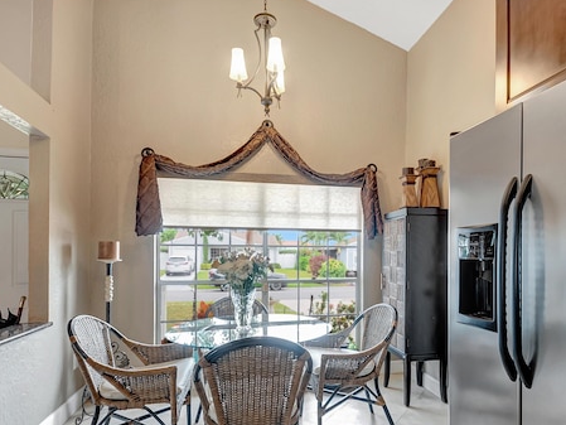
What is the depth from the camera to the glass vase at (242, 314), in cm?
285.9
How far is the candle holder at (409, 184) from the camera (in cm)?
374.0
